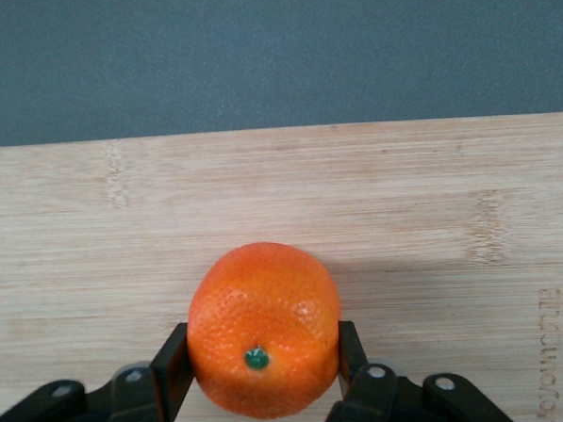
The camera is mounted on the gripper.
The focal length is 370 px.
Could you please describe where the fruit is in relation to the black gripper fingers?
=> The fruit is between the two black gripper fingers.
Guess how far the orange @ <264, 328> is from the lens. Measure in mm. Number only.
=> 127
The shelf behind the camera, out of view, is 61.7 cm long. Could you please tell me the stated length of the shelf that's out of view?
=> 61.7 cm
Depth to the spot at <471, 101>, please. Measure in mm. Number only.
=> 182
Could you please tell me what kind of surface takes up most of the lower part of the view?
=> A light wooden board
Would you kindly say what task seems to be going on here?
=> A gripper seems to be grasping or holding a piece of orange fruit.
